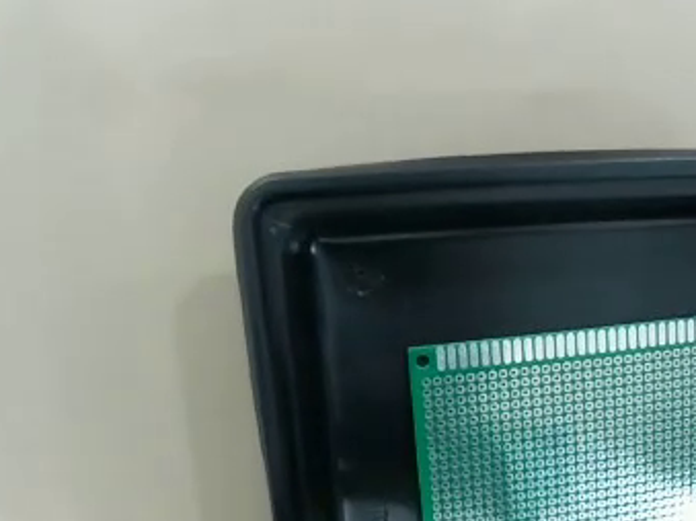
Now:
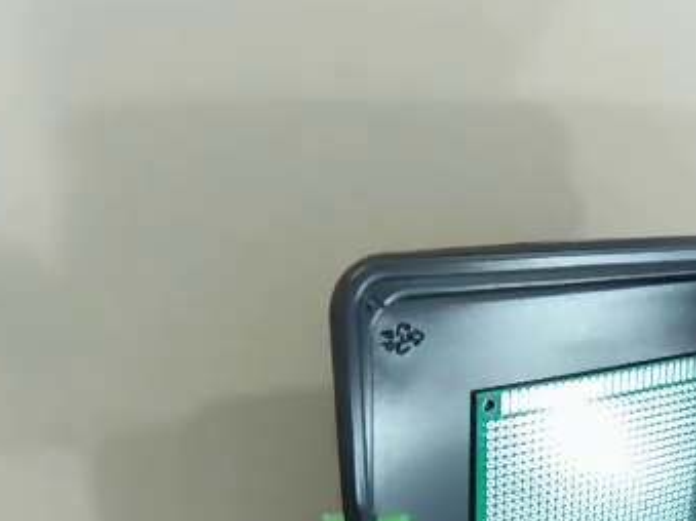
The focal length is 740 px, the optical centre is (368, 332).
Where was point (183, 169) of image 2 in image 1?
out of view
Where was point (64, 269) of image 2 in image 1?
out of view
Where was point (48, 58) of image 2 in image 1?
out of view
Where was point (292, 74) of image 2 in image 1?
out of view
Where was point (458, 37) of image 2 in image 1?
out of view
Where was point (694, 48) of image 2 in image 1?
out of view
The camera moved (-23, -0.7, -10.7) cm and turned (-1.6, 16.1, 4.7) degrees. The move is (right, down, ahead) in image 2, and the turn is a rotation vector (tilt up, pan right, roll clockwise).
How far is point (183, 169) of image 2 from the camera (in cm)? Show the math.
Match in image 1: out of view, so can't triangulate
Estimated depth ≈ 18.0 cm
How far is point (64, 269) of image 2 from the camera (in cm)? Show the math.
Match in image 1: out of view, so can't triangulate
Estimated depth ≈ 17.4 cm
